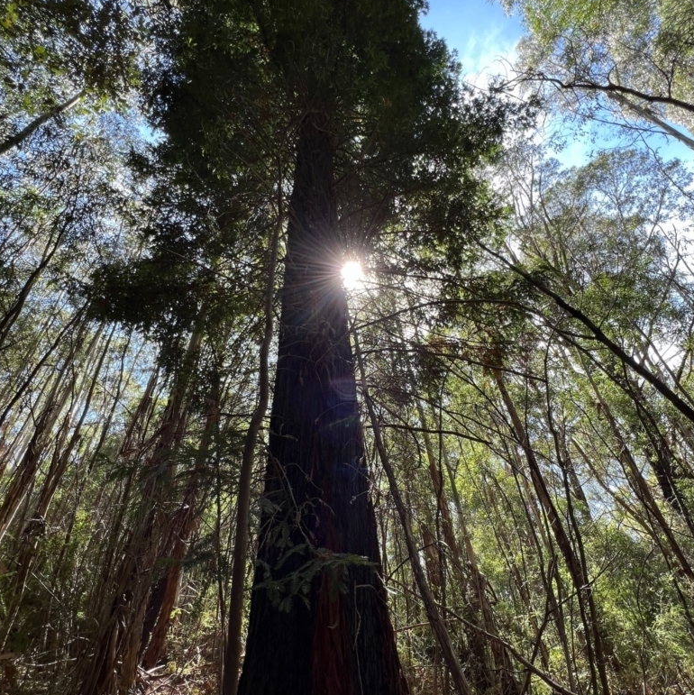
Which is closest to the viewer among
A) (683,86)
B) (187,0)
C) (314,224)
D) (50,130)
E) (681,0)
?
(314,224)

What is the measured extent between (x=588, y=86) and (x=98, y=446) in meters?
7.39

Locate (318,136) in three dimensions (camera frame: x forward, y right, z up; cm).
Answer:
(281, -20, 148)

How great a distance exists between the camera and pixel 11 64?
3158 mm

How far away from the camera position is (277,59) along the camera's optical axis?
8.76ft

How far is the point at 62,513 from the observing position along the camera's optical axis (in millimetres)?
2876

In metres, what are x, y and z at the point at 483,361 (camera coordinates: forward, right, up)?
(2.54, 0.87, -0.09)

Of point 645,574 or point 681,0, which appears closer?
point 645,574

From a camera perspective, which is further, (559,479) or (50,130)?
(50,130)

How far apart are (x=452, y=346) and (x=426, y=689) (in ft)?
6.51

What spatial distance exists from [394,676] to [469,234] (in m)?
2.57

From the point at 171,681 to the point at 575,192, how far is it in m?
10.2

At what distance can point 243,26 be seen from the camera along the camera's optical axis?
9.61 ft

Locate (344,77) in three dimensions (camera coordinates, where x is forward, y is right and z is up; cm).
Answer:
(247, -1, 166)

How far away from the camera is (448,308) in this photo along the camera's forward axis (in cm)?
263

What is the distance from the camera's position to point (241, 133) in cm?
226

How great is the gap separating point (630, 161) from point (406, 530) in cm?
1031

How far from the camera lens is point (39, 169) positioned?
362 centimetres

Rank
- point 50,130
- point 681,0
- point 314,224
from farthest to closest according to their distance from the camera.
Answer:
point 681,0 → point 50,130 → point 314,224

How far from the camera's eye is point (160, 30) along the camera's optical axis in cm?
298

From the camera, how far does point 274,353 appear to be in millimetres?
2536

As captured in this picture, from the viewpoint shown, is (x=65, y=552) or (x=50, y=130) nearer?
(x=65, y=552)

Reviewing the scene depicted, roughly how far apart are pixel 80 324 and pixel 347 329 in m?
2.21
